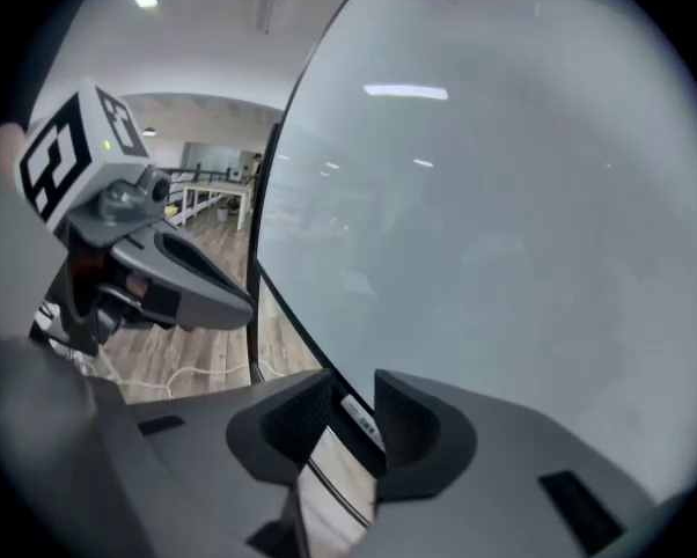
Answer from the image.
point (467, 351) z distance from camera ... 10 centimetres
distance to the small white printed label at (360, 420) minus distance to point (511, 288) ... 8 centimetres
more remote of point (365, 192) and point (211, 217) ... point (211, 217)
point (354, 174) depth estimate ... 16 centimetres
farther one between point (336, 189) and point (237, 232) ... point (237, 232)
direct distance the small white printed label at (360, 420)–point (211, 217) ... 463 centimetres
